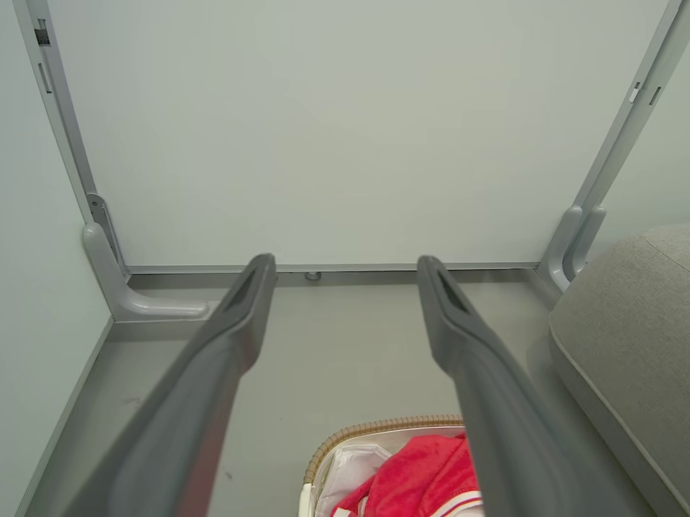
The estimated depth of the spot at pixel (300,281) from the camera is 82.5 cm.
Relative to the camera, the spot at pixel (515,220) sits at a depth of 77.0 cm.
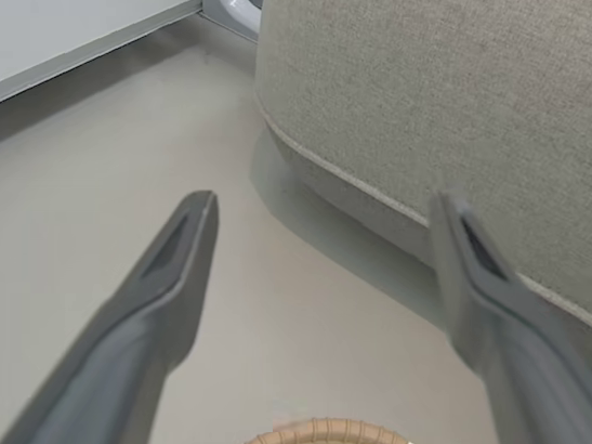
The estimated depth of the spot at pixel (462,406) from the camera is 41.5 cm.
Relative to the camera, the spot at pixel (455,151) sits at a depth of 32.1 cm.
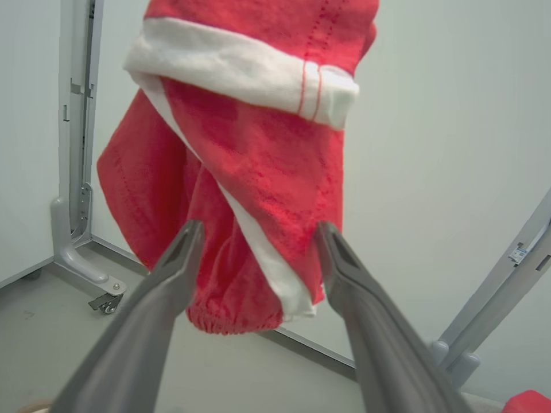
The estimated depth of the spot at pixel (206,35) from the camera is 9.7 cm.
Relative to the camera, the spot at pixel (252,191) sits at a depth of 10.7 cm.
